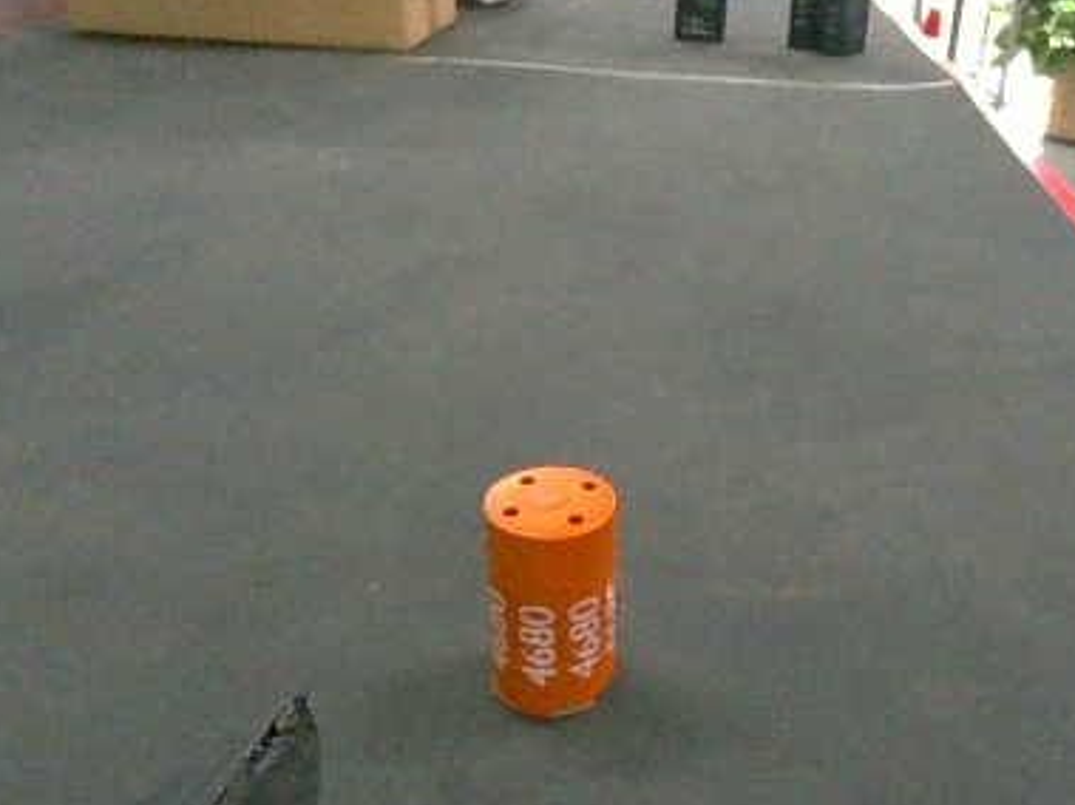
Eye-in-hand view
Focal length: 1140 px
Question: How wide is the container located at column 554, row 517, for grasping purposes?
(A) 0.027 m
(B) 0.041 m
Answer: B

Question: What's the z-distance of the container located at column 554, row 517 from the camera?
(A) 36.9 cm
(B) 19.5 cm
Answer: A

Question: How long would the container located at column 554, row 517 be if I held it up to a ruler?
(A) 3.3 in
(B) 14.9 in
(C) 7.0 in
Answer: A

